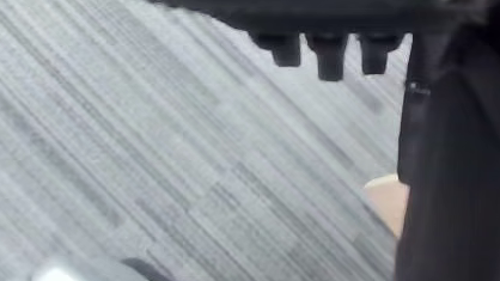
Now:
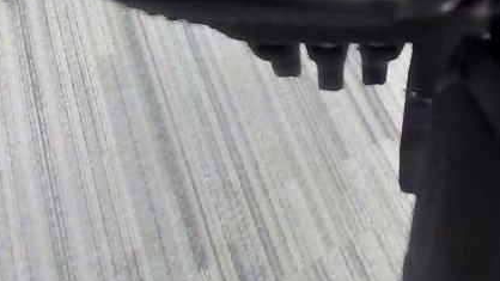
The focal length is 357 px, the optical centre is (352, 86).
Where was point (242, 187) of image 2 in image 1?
[130, 154]
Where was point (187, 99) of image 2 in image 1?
[45, 99]
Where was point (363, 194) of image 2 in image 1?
[239, 125]
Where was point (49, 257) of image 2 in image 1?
out of view
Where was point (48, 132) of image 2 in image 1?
out of view
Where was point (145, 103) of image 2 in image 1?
[4, 115]
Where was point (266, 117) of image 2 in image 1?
[131, 92]
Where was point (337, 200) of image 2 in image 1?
[219, 137]
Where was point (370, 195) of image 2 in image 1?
[245, 124]
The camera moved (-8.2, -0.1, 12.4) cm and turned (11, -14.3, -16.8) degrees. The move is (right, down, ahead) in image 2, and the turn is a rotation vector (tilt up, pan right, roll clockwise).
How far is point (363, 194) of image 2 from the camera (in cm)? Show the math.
In image 1: (239, 125)
Lens distortion: small
Corrected for the turn = (239, 125) rotated by (-11, 14.3, 16.8) degrees = (313, 171)
Shift in x = 313 - 363 = -50 px
Pixels from centre = 313 - 352 = -39 px
Depth = (focal length * move right - pixels from centre * move ahead) / shift = (357 * (-8.2) - (-39) * 12.4) / (-50) = (-2927.4 - (-483.6)) / (-50) = -2443.8 / (-50) = 48.9 cm
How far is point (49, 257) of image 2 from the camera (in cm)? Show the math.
In image 1: out of view, so can't triangulate
Estimated depth ≈ 39.2 cm
